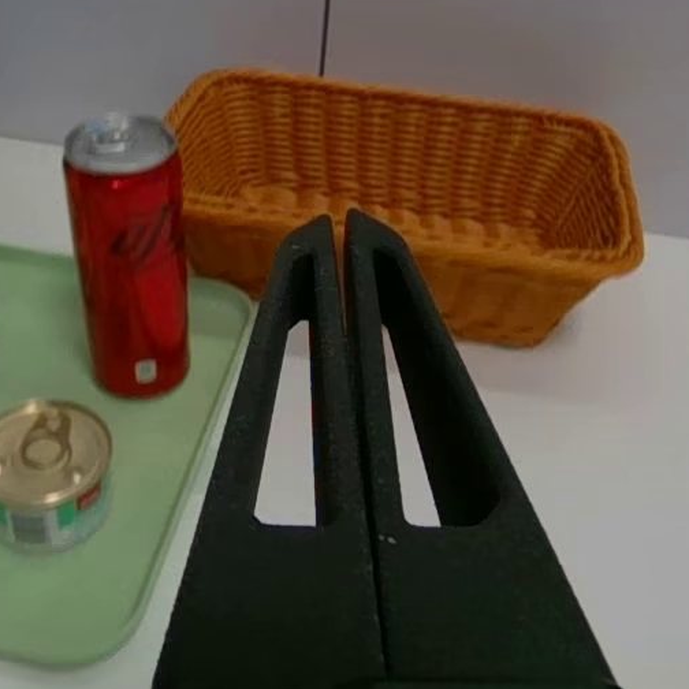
> How wide does the can at <123, 166> measure?
approximately 5.1 cm
